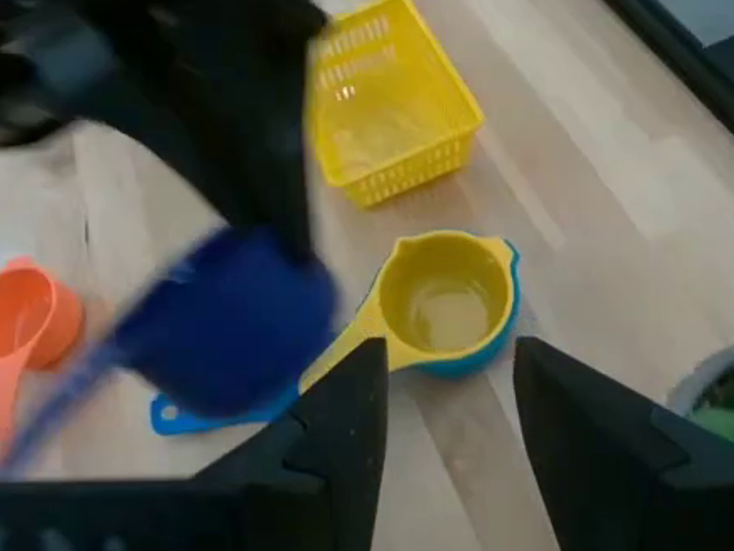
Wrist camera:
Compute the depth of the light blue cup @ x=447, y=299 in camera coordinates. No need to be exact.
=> ~0.36 m.
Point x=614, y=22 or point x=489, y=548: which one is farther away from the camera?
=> Point x=614, y=22.
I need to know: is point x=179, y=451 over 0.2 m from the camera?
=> Yes.
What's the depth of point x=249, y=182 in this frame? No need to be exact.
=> ~0.16 m.
